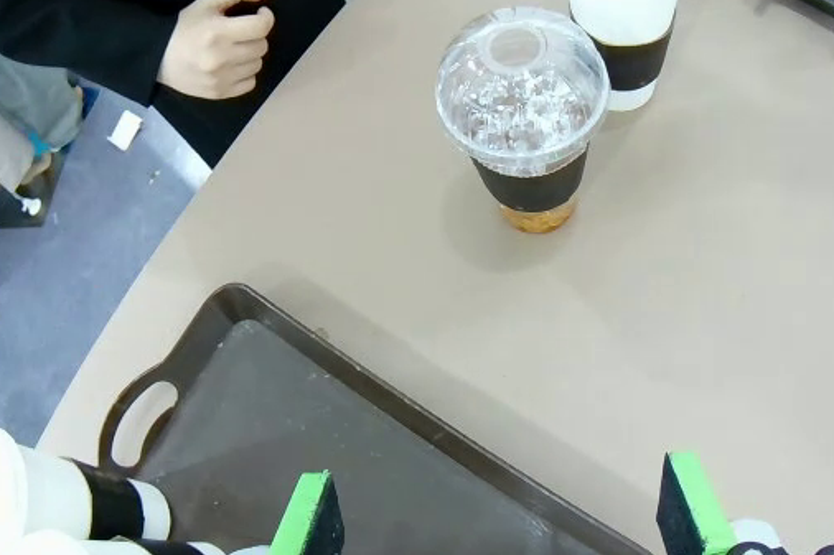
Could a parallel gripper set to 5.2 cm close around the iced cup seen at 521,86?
No.

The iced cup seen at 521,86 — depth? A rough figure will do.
About 28 cm.

